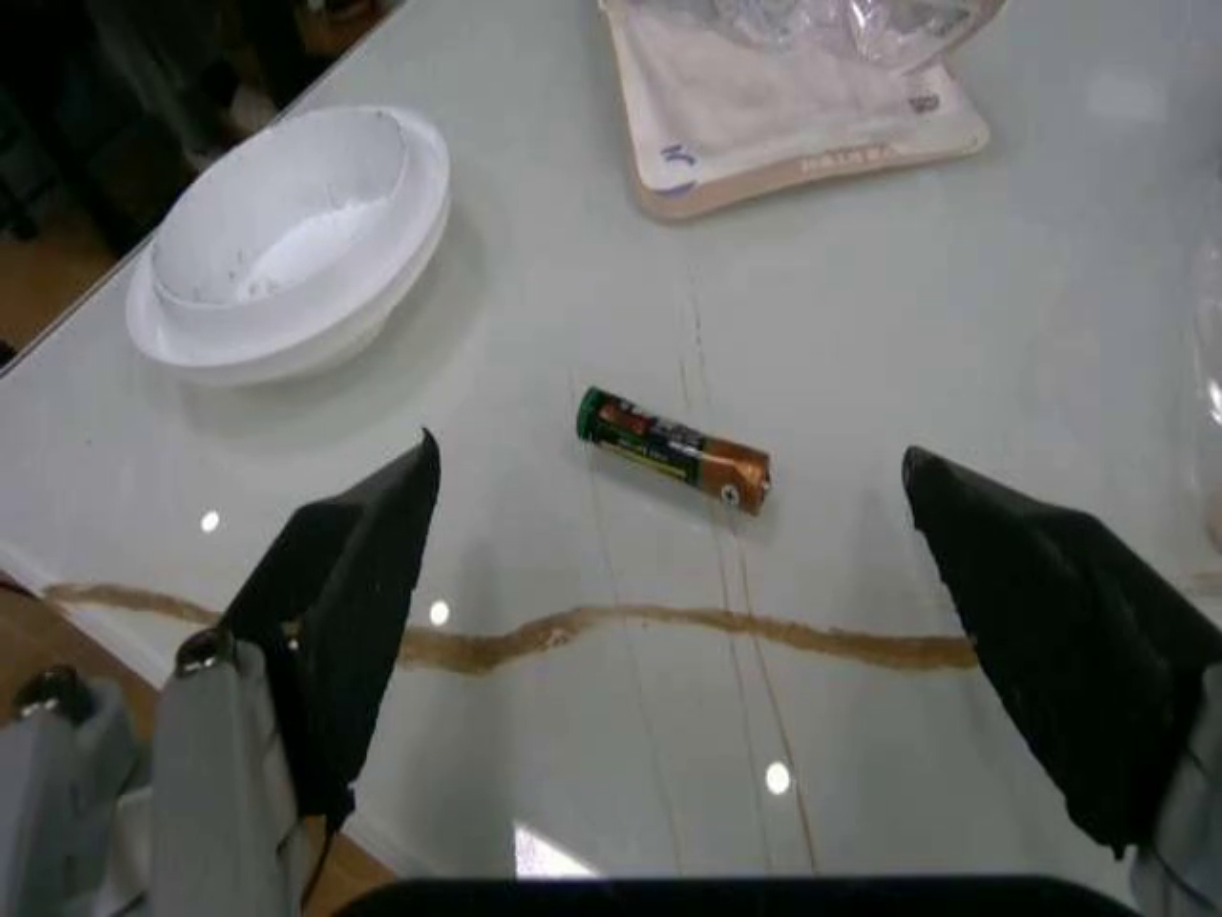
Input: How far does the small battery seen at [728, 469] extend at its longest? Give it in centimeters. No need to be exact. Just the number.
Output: 4
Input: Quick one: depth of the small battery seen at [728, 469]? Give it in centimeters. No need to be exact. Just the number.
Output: 12
